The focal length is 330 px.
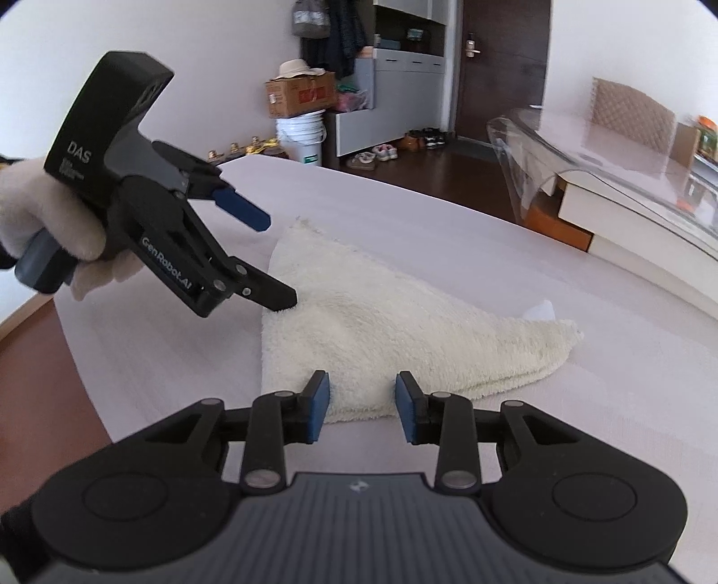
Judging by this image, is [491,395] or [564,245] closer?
[491,395]

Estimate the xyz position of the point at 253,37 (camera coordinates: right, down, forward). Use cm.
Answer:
(-65.3, -163.4, 147.5)

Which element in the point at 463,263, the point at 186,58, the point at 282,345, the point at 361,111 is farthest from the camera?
the point at 361,111

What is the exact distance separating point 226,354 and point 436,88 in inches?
132.28

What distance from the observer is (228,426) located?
0.085 m

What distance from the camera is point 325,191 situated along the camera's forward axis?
1.266 ft

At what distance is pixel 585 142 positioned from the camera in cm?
35.3

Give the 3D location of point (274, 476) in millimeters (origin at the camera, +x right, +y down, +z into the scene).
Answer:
(-17, 33, 57)

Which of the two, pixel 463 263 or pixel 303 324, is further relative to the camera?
pixel 463 263

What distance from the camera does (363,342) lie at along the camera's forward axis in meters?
0.185

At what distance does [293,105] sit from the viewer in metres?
1.710

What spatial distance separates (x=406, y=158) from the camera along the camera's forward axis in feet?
8.233

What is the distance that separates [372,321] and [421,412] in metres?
0.101

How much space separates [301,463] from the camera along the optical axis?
0.475 ft

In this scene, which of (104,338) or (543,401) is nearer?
(543,401)

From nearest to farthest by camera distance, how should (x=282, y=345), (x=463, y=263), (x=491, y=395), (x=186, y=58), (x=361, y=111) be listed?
(x=491, y=395), (x=282, y=345), (x=463, y=263), (x=186, y=58), (x=361, y=111)

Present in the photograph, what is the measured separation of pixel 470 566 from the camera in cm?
3.5

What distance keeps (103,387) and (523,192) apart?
45.8cm

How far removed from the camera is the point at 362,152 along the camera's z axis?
7.774ft

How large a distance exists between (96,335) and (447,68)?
3.547 metres

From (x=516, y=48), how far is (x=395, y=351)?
3484 mm

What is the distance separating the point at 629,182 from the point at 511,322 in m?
0.215

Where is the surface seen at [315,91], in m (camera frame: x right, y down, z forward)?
(-0.280, -1.321, 1.753)
